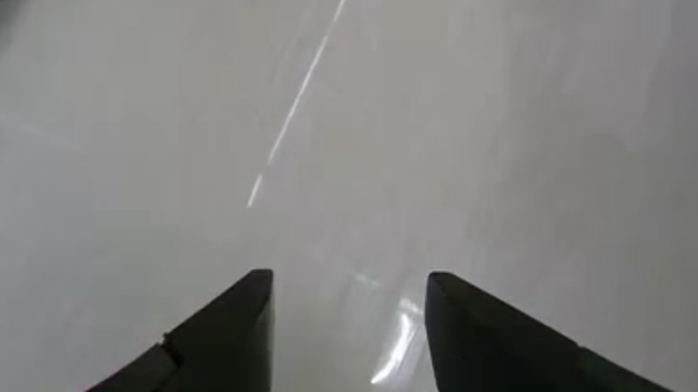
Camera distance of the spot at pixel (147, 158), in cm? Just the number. 29.5
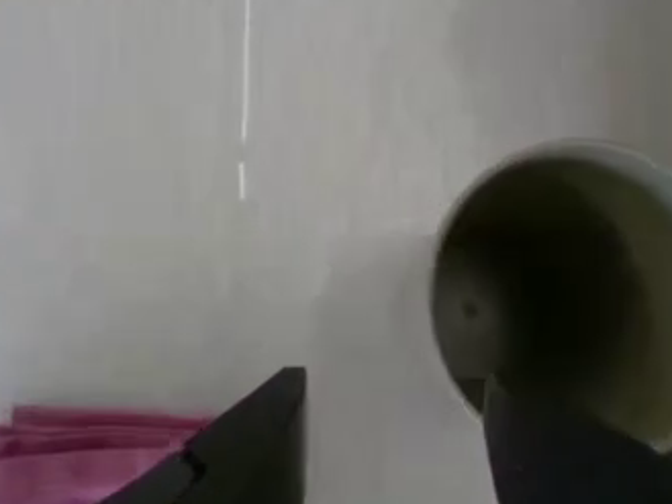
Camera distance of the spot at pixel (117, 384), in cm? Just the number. 28.3
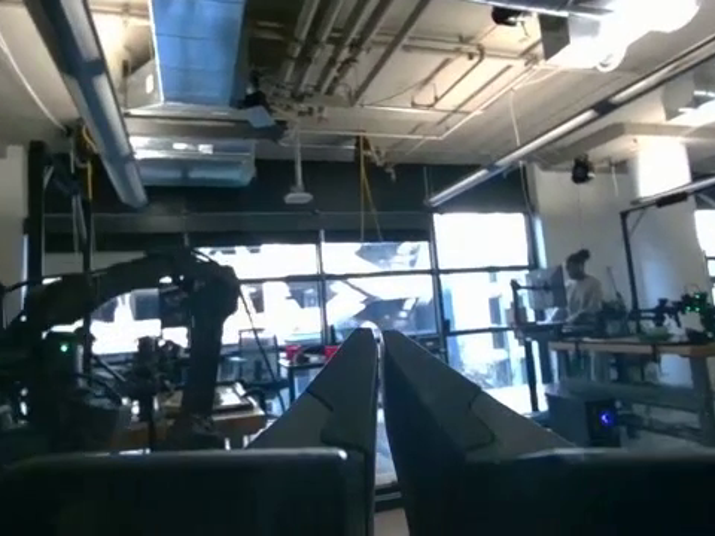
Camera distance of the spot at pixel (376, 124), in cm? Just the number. 431.3
